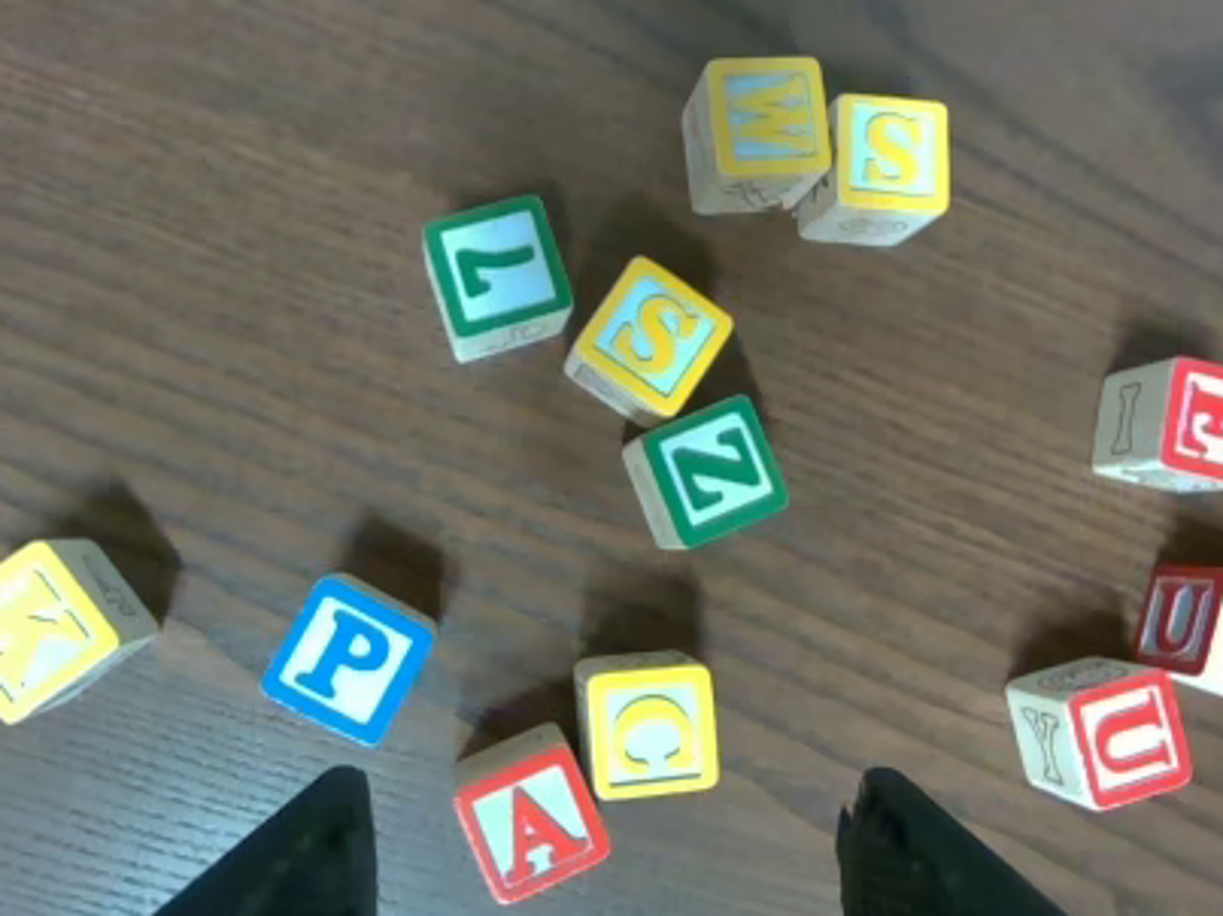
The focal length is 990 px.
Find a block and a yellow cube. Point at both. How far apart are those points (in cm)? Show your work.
Block: pixel (44, 623), depth ≈ 21.6 cm
Yellow cube: pixel (644, 693), depth ≈ 23.4 cm
Difference in the image plane ≈ 13.5 cm
Depth difference = 23.4 − 21.6 = 1.8 cm
Distance = √(difference in the image plane² + depth difference²) = √(13.5² + 1.8²) = 13.6 cm
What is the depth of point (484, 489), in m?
0.262
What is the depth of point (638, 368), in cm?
24.0
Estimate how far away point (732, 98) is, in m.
0.246
